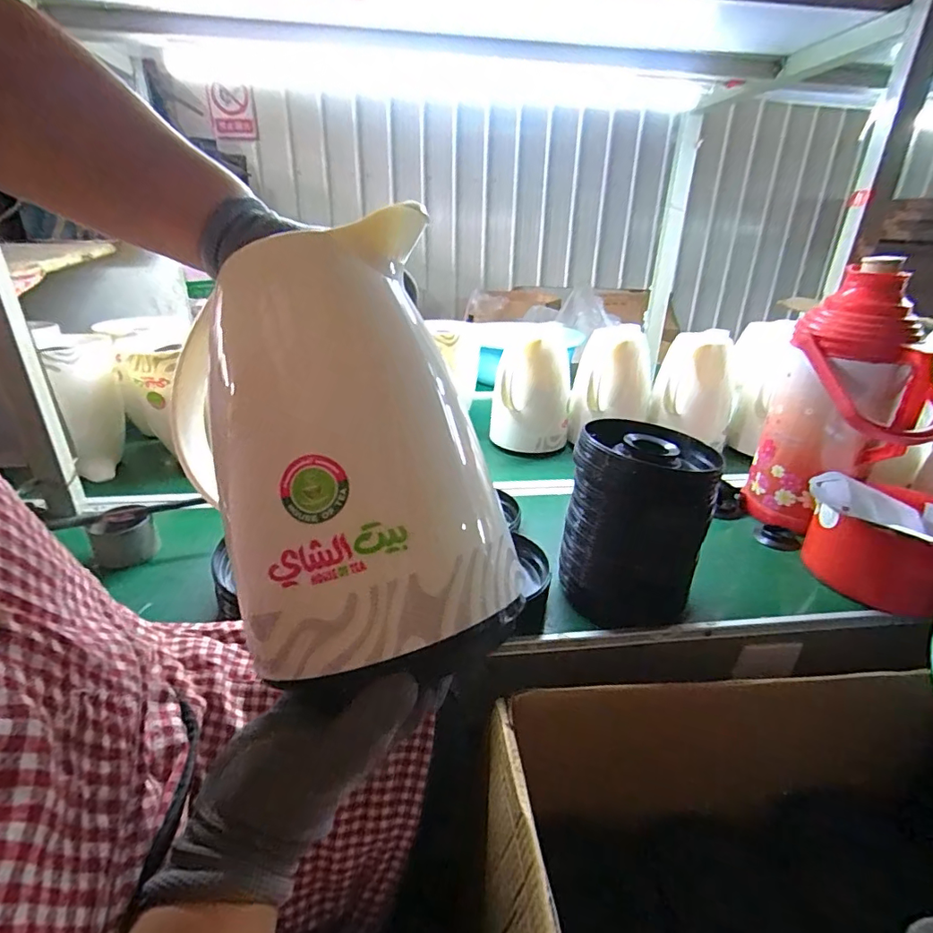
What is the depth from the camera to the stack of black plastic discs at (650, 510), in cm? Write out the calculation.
Opposite edges: (641, 422), (641, 628)
Physical size parallel to the image plane ≈ 24.8 cm
Size in pixels = 628 - 422 = 206 px
Focal length ≈ 510 px
Depth = focal length × physical size / size in pixels = 510 × 24.8 / 206 = 61.4 cm
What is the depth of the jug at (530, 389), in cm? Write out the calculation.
Opposite edges: (535, 325), (526, 455)
Physical size parallel to the image plane ≈ 26.7 cm
Size in pixels = √((535 - 526)² + (455 - 325)²) = 130 px
Depth = focal length × physical size / size in pixels = 510 × 26.7 / 130 = 104.7 cm
